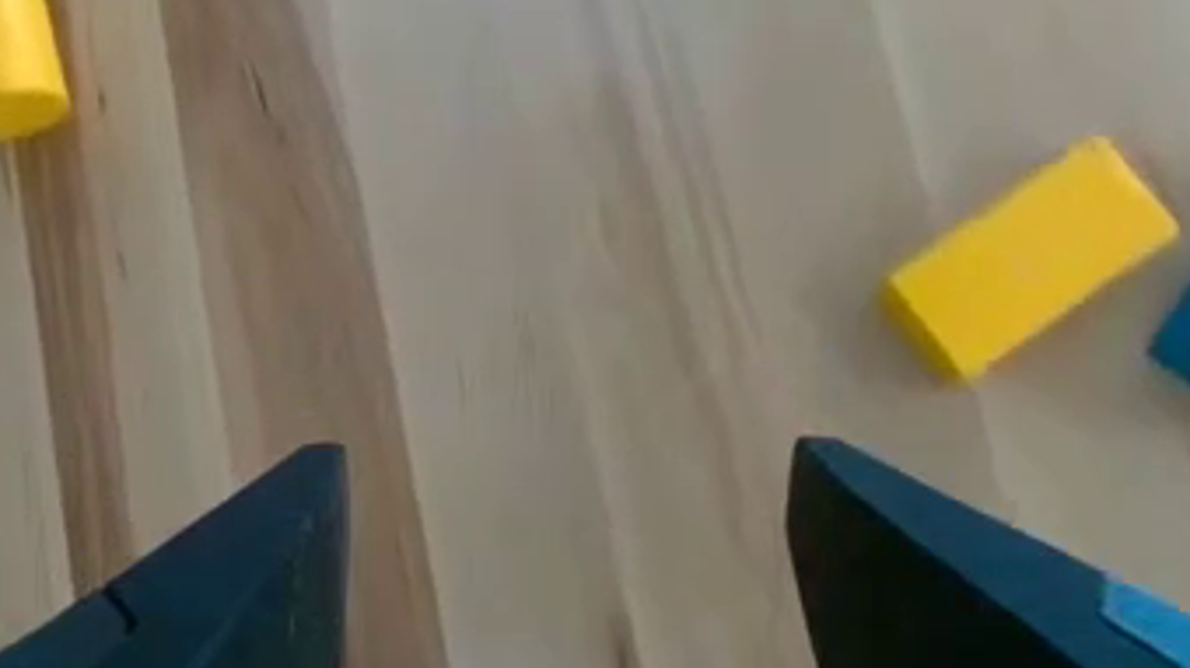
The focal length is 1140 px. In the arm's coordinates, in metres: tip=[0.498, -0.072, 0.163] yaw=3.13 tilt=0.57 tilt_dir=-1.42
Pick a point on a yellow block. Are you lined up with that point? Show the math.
Yellow block: at (1076, 225)
Where the gripper would land: (593, 511)
Gap right in the image ~ 0.111 m
Gap up in the image ~ 0.064 m
Image right, in the arm's axes = (cos(yaw), sin(yaw)) = (cos(3.13), sin(3.13)) = (-1.000, 0.012)
Image up, in the arm's axes = (-sin(yaw), cos(yaw)) = (-0.012, -1.000)
Move = gap right * image right + gap up * image up = 0.111 * (-1.000, 0.012) + 0.064 * (-0.012, -1.000) = (-0.112, -0.063) m
Target = tip + move = (0.498, -0.072) + (-0.112, -0.063) = (0.386, -0.135) m
Length of the move = sqrt((-0.112)**2 + (-0.063)**2) = 0.129 m
Lined up (within 0.02 m)? 0.129 >= 0.02, so no
